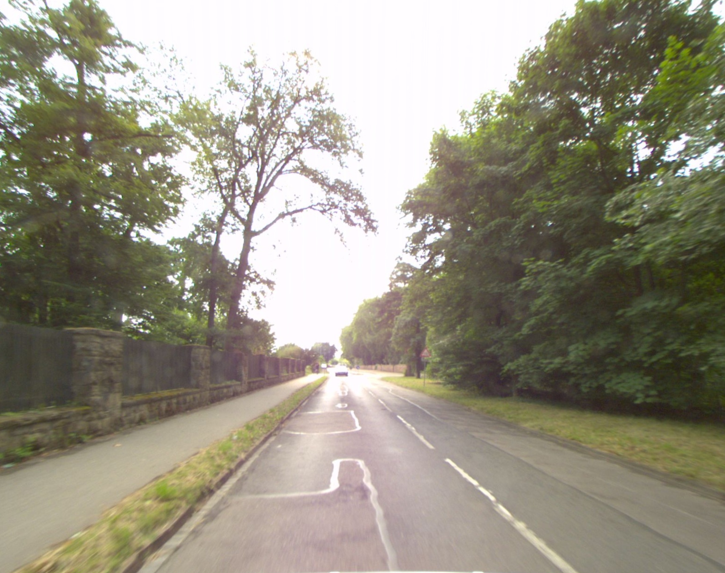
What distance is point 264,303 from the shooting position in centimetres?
3250

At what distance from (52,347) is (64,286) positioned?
18.9 ft

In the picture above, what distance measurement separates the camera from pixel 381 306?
61133 millimetres

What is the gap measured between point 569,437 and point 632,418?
16.3 ft

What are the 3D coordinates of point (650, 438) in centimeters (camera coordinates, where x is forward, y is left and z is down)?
(955, -647, 344)

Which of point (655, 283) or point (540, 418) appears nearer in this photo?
point (540, 418)

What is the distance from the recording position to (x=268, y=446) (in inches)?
343

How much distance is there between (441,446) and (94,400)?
7009 mm

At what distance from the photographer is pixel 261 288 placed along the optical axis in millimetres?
30794

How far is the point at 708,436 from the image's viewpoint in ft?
32.5

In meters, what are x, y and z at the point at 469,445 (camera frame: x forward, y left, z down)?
(9.17, -2.38, 3.52)

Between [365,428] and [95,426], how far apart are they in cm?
643

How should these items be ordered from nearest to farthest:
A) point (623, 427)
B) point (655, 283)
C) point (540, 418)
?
1. point (623, 427)
2. point (540, 418)
3. point (655, 283)

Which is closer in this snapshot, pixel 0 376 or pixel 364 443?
pixel 0 376

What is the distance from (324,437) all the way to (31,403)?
5.36 meters

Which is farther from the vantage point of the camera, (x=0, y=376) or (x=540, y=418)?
(x=540, y=418)

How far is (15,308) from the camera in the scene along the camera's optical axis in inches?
444

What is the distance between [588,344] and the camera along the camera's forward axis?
42.4 ft

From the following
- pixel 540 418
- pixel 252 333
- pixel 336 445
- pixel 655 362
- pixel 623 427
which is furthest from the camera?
pixel 252 333

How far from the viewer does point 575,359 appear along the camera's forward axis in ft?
39.2

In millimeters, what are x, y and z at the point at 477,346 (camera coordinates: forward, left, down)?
(21650, -5746, 3108)

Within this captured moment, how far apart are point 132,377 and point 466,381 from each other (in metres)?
16.7

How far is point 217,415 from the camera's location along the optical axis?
1243 cm
